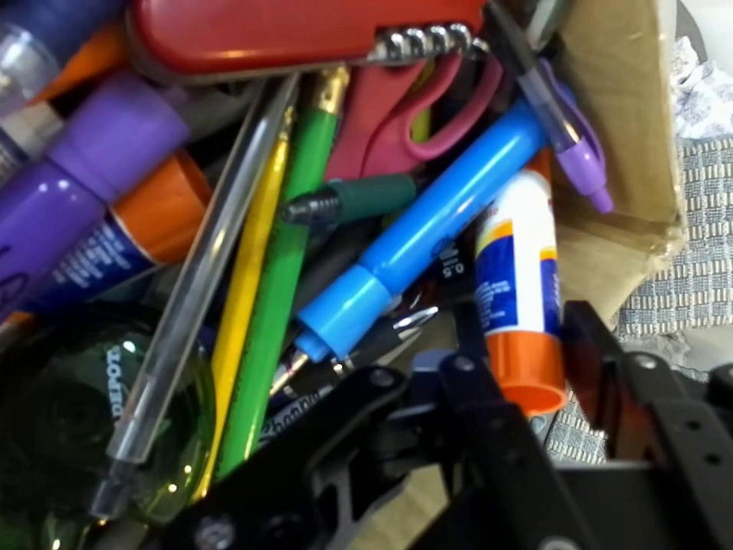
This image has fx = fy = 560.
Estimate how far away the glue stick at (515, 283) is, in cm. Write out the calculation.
Real size: about 2.4 cm
Opposite edges: (476, 286), (557, 281)
Size in pixels = sqrt((557 - 476)^2 + (286 - 281)^2) = 81 px
Depth = focal length * real size / size in pixels = 560 * 2.4 / 81 = 16.6 cm
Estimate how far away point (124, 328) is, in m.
0.123
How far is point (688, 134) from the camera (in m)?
1.375
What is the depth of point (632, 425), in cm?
11.2
